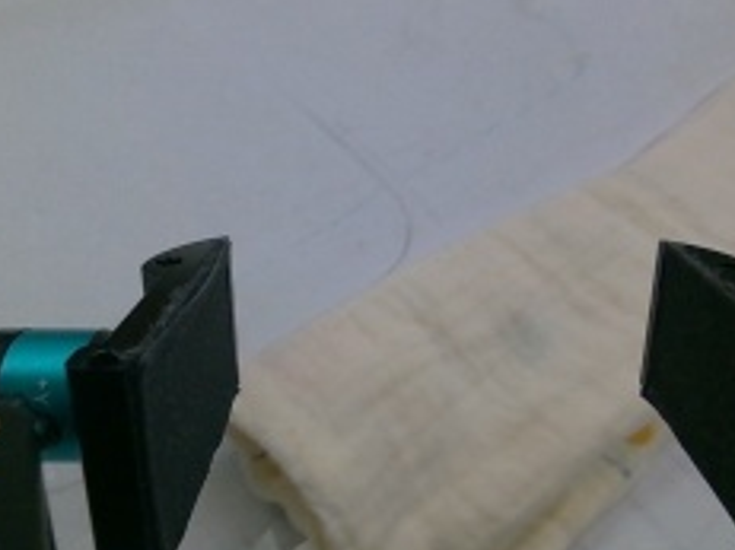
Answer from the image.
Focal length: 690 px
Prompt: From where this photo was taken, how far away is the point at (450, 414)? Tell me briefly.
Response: The depth of the point at (450, 414) is 16.2 centimeters.

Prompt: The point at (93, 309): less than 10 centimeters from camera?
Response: Nope

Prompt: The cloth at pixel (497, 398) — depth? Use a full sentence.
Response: In this image, the depth of the cloth at pixel (497, 398) is roughly 16.8 centimeters.

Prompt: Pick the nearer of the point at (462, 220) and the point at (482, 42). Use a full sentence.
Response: Comparing the point at (462, 220) and the point at (482, 42), the smaller distance from the camera belongs to the point at (462, 220).

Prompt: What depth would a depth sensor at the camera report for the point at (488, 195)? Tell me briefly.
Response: The depth of the point at (488, 195) is 23.2 centimeters.

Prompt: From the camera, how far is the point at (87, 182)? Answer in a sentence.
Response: The camera's distance to the point at (87, 182) comes out to 20.7 centimeters.

